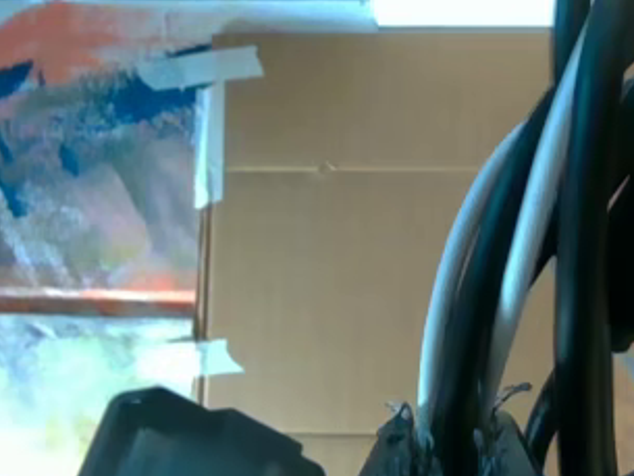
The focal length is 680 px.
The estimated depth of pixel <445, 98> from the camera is 99.3 cm.
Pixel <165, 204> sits 107.4 cm from the camera.
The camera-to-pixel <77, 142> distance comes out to 111.6 cm.
